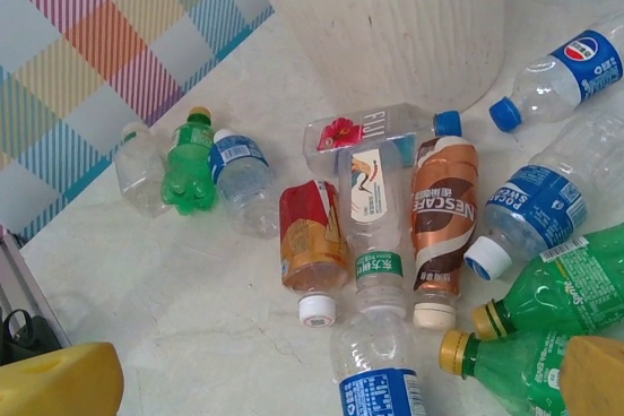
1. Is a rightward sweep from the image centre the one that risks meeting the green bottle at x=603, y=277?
Yes.
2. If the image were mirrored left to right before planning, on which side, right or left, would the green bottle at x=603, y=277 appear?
Left.
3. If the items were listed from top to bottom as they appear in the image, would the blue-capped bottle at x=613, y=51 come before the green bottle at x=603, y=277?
Yes.
